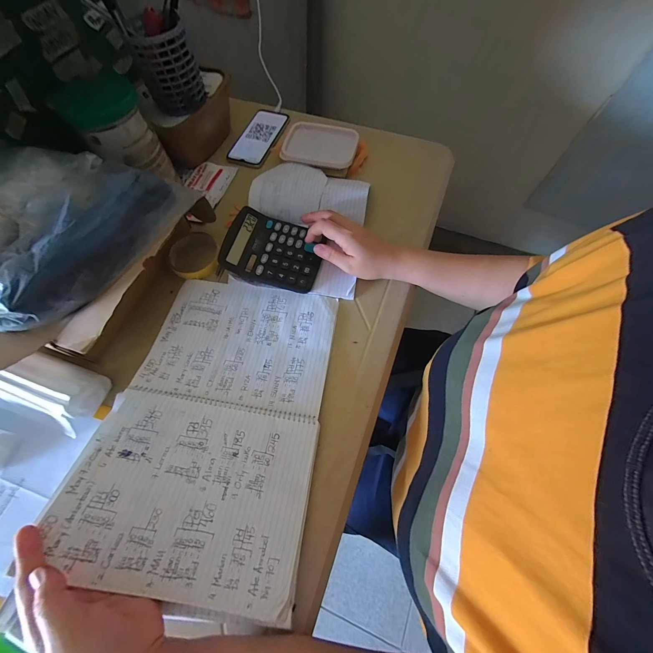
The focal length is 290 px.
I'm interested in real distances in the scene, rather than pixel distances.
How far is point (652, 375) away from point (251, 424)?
34.7cm

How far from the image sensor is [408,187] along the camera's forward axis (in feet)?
1.788

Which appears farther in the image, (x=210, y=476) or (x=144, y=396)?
(x=144, y=396)

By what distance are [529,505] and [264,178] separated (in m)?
0.521

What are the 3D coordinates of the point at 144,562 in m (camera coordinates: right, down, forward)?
(-0.176, 0.229, 0.286)

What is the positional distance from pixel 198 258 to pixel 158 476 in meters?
0.332

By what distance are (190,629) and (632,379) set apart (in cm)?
41.3

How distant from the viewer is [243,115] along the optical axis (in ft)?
2.088

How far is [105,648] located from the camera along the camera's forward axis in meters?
0.223

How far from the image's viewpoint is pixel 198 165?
566 millimetres

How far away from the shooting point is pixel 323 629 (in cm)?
78.4

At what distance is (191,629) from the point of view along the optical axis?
278 millimetres

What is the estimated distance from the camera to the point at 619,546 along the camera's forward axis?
5.64 inches

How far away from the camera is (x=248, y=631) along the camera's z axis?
0.277 meters

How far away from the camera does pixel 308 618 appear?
288 mm

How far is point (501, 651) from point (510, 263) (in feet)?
1.309

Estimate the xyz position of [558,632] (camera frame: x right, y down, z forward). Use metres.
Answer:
(0.116, 0.153, 0.147)

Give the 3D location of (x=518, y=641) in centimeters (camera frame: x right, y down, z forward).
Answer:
(10.6, 17.4, 16.3)

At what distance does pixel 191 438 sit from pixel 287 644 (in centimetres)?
21.6

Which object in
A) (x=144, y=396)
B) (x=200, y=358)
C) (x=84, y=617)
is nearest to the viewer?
(x=84, y=617)

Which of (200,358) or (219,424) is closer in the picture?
(219,424)

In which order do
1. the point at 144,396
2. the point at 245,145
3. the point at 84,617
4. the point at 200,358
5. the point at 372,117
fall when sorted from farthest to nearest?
the point at 372,117 > the point at 245,145 > the point at 200,358 > the point at 144,396 > the point at 84,617

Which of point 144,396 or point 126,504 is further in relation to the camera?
point 144,396
